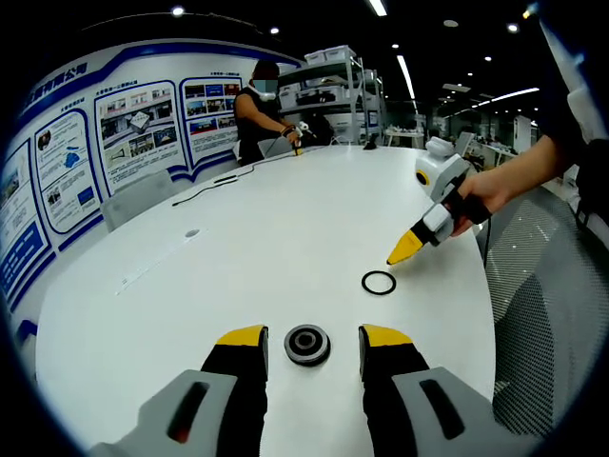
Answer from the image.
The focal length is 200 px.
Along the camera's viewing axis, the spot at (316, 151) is 1366 millimetres out.
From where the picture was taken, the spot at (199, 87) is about 1617 millimetres away.
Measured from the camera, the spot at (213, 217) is 509 millimetres away.
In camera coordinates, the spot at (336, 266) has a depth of 287 millimetres.
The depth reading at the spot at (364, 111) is 2470 millimetres.
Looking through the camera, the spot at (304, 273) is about 281 millimetres away.
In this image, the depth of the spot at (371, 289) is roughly 238 millimetres.
